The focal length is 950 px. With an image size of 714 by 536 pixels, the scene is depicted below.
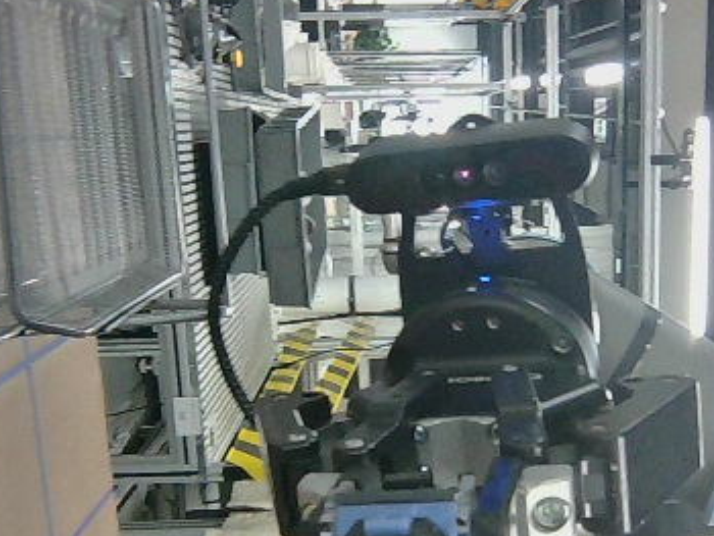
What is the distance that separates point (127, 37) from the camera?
911 millimetres

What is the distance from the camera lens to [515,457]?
0.812ft

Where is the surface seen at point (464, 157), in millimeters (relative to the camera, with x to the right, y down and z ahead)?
(38, -39, 334)

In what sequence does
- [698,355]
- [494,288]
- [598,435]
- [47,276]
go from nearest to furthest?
[598,435] < [494,288] < [698,355] < [47,276]

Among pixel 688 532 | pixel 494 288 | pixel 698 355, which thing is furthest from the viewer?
pixel 688 532

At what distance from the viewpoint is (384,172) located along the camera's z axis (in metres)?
0.34

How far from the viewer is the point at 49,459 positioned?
43.02 inches

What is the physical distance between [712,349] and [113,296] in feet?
1.70

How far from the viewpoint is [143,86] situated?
922 mm

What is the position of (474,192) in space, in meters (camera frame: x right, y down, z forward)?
(0.042, -0.027, 0.336)

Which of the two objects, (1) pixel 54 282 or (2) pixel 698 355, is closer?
(2) pixel 698 355

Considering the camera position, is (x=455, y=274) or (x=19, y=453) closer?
(x=455, y=274)

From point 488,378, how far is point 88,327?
447mm

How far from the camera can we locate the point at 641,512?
254 mm

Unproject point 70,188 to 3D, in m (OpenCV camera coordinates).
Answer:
(-0.229, -0.063, 0.788)

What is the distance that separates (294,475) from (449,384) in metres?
0.06

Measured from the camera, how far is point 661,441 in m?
0.26

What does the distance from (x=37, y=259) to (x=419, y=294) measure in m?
0.43

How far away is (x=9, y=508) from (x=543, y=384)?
0.82 metres

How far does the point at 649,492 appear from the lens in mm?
258

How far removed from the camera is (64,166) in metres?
0.78

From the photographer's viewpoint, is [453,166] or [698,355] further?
[698,355]

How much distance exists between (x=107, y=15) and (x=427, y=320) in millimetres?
642
